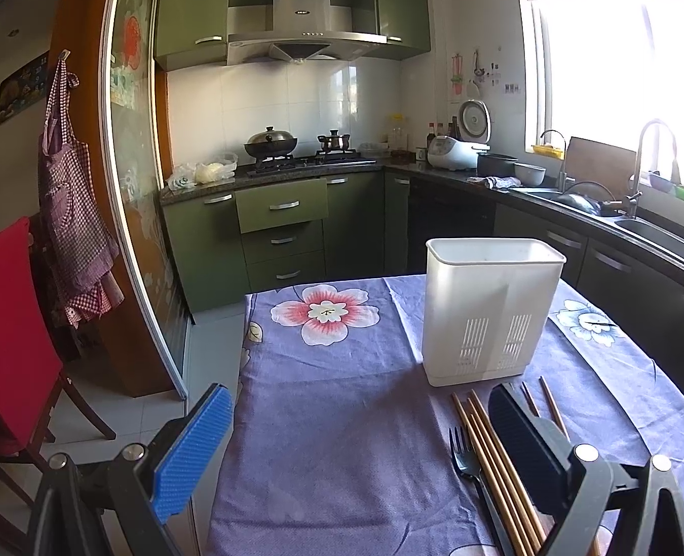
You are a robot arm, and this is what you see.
Question: Find the distance between the purple flowered tablecloth at (342,455) and the camera. Answer in cm.
Answer: 26.1 centimeters

Question: How much distance separates the camera from the surface at (298,274) in cm?
Answer: 187.1 centimeters

Question: Farther one, the white utensil holder at (489,313) or the black fork at (464,463)?
Answer: the white utensil holder

Question: How far is it from the chopsticks at (499,471) over to the black fork at (464,463) in cm?
Answer: 3.6 centimeters

Question: How far is the surface at (221,185) from me, looking through this camera in cm?
Answer: 148.5 centimeters

Question: Is the chopsticks at (499,471) more remote from the camera than the surface at (516,520)? (yes/no)
Answer: yes

Question: In this picture, how far from the camera is the surface at (266,419) in cm?
Answer: 30.4 centimeters

